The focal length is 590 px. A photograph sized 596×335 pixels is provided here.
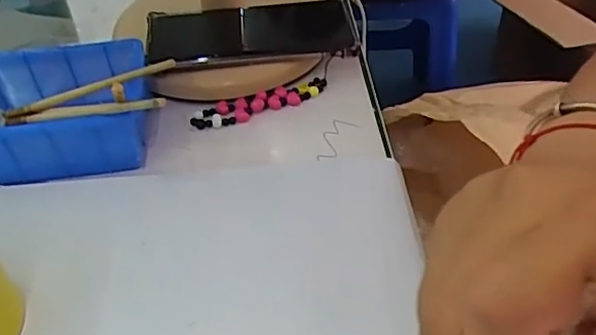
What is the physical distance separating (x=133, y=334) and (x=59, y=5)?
0.945 ft

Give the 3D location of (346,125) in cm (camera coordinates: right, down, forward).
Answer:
(3.6, -3.1, 43.4)

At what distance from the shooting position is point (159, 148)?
42.8 cm

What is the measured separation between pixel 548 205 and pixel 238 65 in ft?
1.08

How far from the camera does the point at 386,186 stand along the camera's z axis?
0.39 meters

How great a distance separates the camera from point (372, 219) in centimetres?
36.8

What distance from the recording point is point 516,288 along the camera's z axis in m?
0.14

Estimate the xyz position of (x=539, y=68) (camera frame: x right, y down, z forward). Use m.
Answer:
(0.617, -0.253, 1.499)

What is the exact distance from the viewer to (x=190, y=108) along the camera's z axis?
45.7cm

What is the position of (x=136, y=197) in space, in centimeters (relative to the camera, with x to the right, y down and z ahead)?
(-10.8, 2.0, 39.1)

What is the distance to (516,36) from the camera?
1.43 metres

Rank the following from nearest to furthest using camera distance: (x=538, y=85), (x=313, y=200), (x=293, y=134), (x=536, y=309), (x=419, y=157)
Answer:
(x=536, y=309) → (x=313, y=200) → (x=293, y=134) → (x=419, y=157) → (x=538, y=85)

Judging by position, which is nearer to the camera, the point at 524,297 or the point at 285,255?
the point at 524,297

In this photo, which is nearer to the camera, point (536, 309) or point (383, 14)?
point (536, 309)

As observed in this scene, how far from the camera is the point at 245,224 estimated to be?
367 mm

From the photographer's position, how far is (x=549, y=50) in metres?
1.44

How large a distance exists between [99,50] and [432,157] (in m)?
0.60

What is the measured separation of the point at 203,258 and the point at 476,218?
0.21 m

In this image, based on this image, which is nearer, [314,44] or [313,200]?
[313,200]

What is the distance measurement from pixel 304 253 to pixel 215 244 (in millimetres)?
55

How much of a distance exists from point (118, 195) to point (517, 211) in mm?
292

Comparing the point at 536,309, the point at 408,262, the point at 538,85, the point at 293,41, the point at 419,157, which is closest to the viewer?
the point at 536,309

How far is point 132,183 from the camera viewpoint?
398mm
